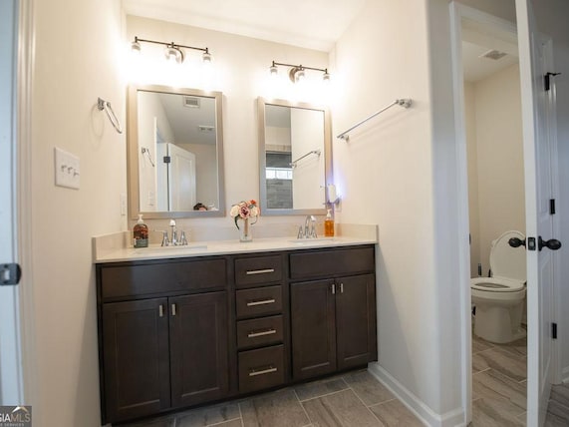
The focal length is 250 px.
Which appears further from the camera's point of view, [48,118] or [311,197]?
[311,197]

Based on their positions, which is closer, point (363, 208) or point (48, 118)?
point (48, 118)

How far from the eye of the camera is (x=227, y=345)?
1.39 m

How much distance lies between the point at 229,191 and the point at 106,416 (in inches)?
57.4

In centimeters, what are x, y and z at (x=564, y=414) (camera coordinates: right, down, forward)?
(149, 107, 131)

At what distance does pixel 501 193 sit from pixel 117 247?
11.2 ft

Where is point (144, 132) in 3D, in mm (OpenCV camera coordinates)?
(-1012, -591, 1823)

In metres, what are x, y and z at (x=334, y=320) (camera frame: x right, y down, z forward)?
(0.32, 0.68, 1.59)

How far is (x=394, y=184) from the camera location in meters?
1.51

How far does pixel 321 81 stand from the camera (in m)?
2.23

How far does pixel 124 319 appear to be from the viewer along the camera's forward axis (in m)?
1.25

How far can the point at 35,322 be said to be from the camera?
2.40 ft

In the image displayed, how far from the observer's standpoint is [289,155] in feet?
6.98

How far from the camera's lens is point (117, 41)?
5.28ft

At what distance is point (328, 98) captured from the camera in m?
2.24

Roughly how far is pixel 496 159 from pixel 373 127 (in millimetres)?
1822

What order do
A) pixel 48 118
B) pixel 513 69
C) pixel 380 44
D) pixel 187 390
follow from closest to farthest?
pixel 48 118
pixel 187 390
pixel 380 44
pixel 513 69

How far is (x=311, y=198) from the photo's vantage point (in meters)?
2.18

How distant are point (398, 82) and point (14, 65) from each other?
164 cm

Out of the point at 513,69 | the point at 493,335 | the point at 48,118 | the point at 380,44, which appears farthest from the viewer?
the point at 513,69

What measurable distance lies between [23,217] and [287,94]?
1.93 metres

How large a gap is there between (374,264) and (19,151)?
1747 mm

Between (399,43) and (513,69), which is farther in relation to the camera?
(513,69)
